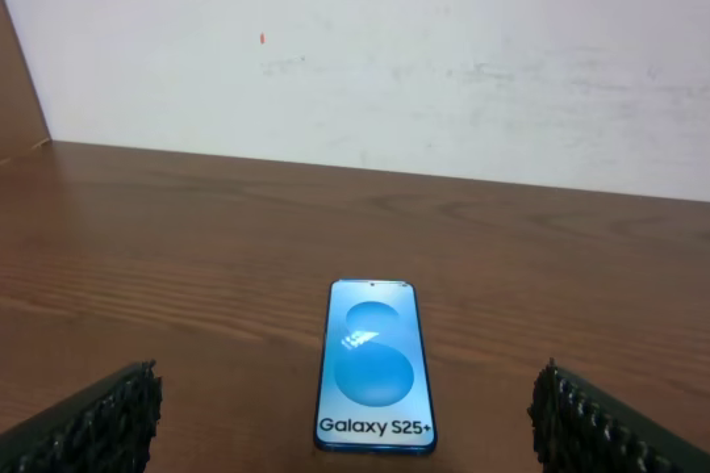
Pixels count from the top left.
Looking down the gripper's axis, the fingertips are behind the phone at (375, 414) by 122 mm.
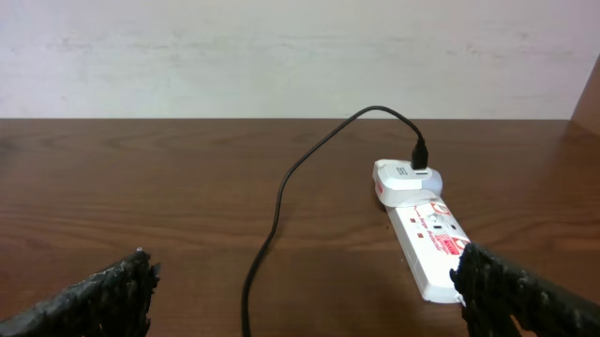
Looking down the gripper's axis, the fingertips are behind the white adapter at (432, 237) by 172 mm.
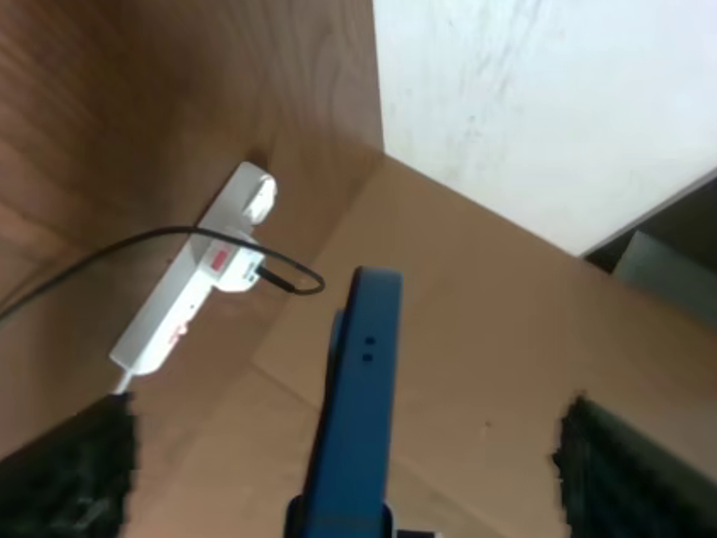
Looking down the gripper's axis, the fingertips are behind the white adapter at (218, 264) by 335 mm.
